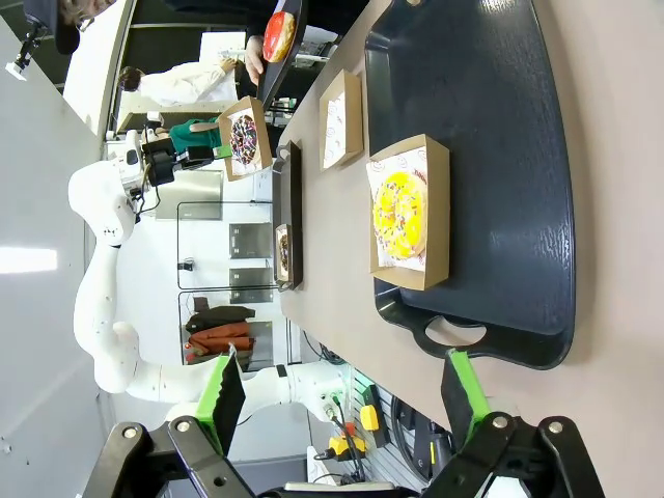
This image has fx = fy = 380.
### What's the front-to-back distance from pixel (559, 51) to the yellow donut at (402, 216), relative to the camera? A rough figure will do.
0.17 metres

